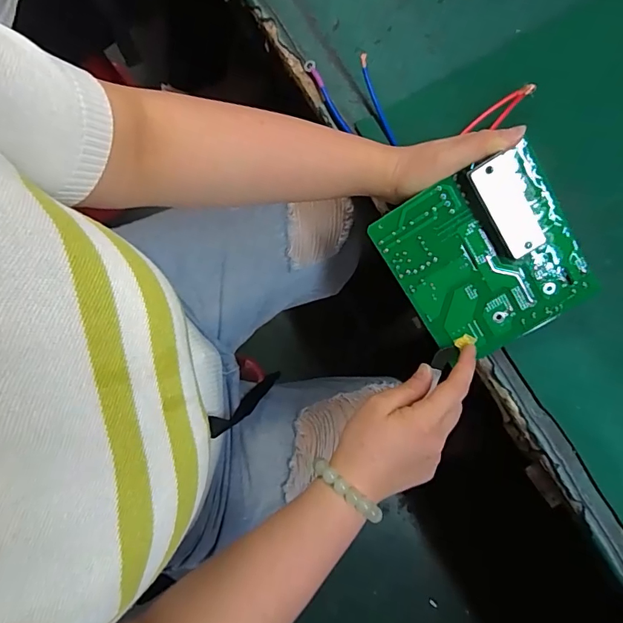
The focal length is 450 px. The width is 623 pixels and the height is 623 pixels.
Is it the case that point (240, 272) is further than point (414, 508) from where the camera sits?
No

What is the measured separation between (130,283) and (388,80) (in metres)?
0.35

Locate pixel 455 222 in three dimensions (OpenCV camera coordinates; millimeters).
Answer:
(117, -72, 360)

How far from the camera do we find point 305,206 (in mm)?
477

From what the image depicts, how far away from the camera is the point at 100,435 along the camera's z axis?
22.7 cm

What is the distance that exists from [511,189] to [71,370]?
1.028ft

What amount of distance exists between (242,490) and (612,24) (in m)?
0.64

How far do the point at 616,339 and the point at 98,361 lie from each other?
0.44 metres

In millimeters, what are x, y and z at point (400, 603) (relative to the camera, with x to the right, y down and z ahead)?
(197, 642, 1008)

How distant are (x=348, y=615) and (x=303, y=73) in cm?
109.4

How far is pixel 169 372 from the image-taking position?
0.27 meters

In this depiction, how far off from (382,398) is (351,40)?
0.37 metres

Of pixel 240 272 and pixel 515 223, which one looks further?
pixel 240 272

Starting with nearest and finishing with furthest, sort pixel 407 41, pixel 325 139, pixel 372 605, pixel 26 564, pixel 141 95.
pixel 26 564
pixel 141 95
pixel 325 139
pixel 407 41
pixel 372 605

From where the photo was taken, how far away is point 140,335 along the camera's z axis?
0.26 metres

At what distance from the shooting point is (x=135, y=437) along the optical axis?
9.65 inches

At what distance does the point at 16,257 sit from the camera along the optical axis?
8.11 inches

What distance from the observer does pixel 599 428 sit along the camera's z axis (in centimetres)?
41.0

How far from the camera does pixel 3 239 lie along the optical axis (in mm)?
202

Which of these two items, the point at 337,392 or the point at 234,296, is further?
the point at 337,392

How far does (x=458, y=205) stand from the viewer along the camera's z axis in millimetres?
355

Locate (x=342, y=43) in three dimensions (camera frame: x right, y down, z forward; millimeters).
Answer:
(32, -281, 463)

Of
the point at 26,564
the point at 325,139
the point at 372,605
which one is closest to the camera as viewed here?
the point at 26,564
